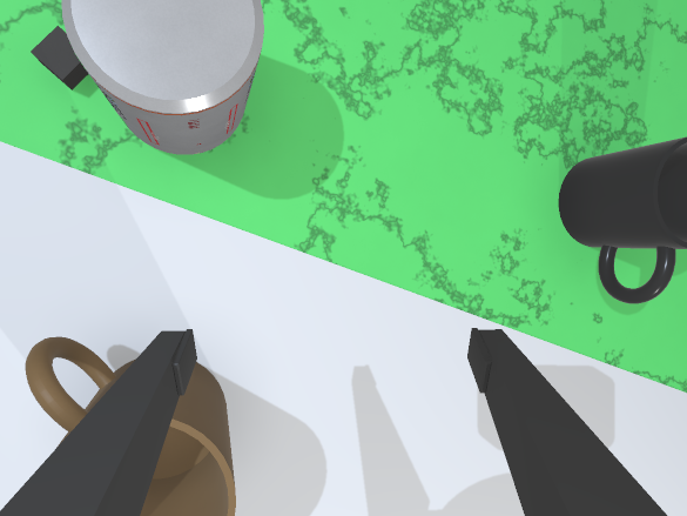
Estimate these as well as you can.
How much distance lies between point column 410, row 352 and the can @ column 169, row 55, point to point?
Approx. 23.1 centimeters
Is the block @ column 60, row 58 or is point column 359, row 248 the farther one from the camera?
Point column 359, row 248
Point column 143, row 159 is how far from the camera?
Approx. 29.9 centimeters
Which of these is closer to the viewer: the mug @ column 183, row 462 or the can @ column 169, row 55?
The can
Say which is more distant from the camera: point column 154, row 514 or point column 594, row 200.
Point column 594, row 200
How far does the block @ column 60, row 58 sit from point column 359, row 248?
Approx. 19.6 centimeters
